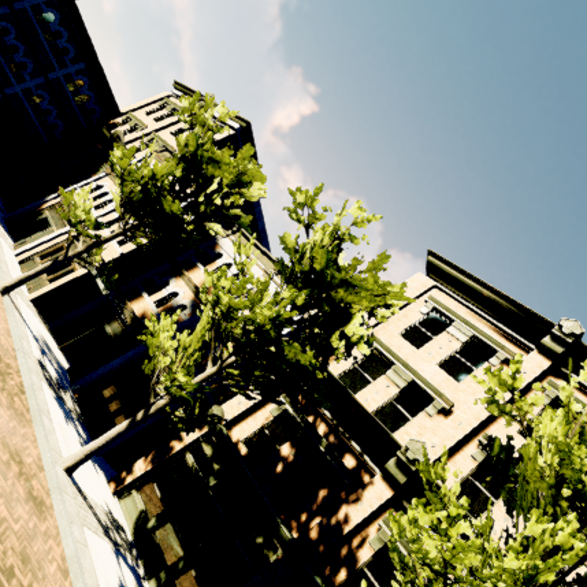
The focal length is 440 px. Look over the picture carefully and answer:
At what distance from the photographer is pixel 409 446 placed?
12.9 m

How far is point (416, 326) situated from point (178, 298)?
991 cm

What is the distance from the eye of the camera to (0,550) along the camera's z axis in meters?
6.44

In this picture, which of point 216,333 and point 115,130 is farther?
point 115,130

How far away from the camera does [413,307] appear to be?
694 inches

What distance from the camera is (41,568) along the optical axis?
7323 mm

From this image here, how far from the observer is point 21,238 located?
22.3 metres

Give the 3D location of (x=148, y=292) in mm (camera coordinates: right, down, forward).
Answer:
(-6647, -54, 19658)

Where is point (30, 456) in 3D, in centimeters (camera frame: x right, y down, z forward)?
(-585, 362, 944)

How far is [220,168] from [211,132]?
162 cm

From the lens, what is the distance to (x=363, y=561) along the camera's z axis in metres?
11.8

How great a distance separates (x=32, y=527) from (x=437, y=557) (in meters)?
7.03

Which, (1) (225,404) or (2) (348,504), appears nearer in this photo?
(2) (348,504)

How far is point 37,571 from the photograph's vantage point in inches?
281

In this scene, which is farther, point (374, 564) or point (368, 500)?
point (368, 500)

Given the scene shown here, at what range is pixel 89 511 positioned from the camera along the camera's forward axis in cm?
1072

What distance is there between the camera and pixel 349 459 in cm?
1379

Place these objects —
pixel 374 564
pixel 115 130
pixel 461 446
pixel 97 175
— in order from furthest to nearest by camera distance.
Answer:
pixel 115 130 → pixel 97 175 → pixel 461 446 → pixel 374 564

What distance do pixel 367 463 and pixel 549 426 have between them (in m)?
6.38

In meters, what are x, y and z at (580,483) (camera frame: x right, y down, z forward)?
(4.64, 3.08, 7.41)

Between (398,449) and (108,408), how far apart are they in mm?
10136

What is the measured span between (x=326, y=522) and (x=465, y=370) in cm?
700

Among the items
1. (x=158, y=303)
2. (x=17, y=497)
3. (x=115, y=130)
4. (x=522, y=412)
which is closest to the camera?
(x=17, y=497)
